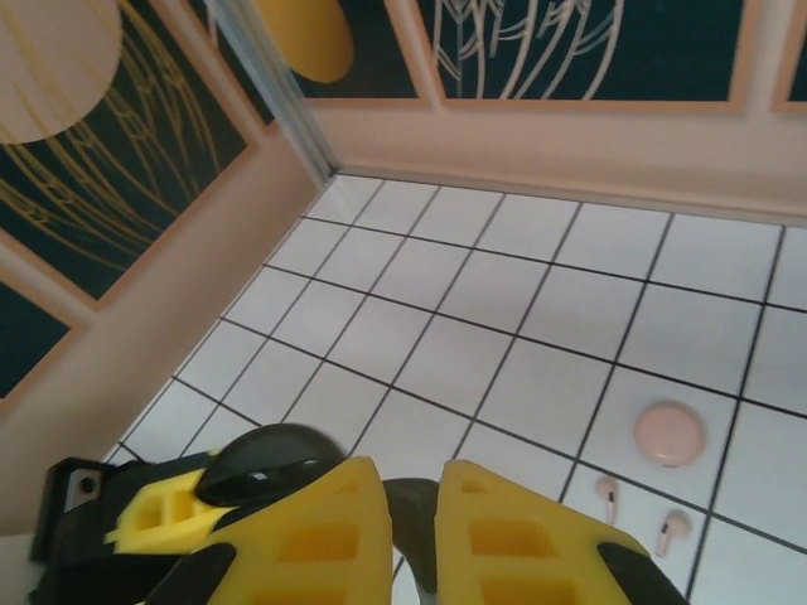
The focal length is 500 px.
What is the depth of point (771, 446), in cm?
37.7
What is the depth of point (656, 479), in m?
0.390
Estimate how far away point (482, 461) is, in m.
0.448
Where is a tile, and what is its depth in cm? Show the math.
Position in the image: (545, 393)
Edges: (500, 373), (592, 411)
Size in the image = √((592 − 500)² + (411 − 373)²) = 100 px
Actual size ≈ 9.2 cm
Depth = focal length × actual size ÷ size in the image = 500 × 9.2 ÷ 100 = 46.0 cm
